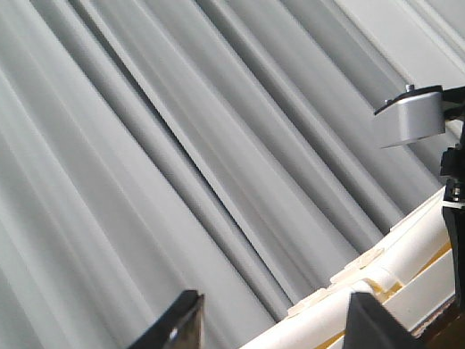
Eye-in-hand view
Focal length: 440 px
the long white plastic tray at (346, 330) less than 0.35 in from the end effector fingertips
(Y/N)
N
